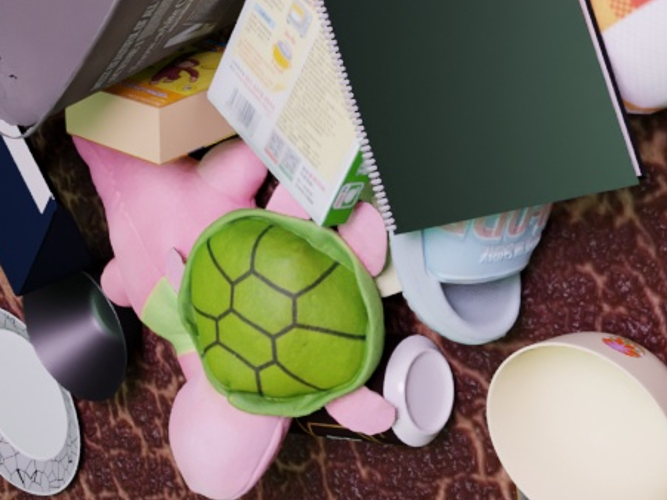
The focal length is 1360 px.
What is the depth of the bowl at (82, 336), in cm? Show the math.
Edges: (53, 283), (110, 398)
Actual size ≈ 10.7 cm
Size in the image = sqrt((110 - 53)^2 + (398 - 283)^2) = 128 px
Distance from the camera = focal length * actual size / size in the image = 1360 * 10.7 / 128 = 113.7 cm
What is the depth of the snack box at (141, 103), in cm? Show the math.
Edges: (64, 124), (223, 53)
Actual size ≈ 12.0 cm
Size in the image = sqrt((223 - 64)^2 + (124 - 53)^2) = 174 px
Distance from the camera = focal length * actual size / size in the image = 1360 * 12.0 / 174 = 93.8 cm
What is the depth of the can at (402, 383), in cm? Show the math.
Edges: (309, 434), (431, 340)
Actual size ≈ 10.6 cm
Size in the image = sqrt((431 - 309)^2 + (434 - 340)^2) = 154 px
Distance from the camera = focal length * actual size / size in the image = 1360 * 10.6 / 154 = 93.6 cm
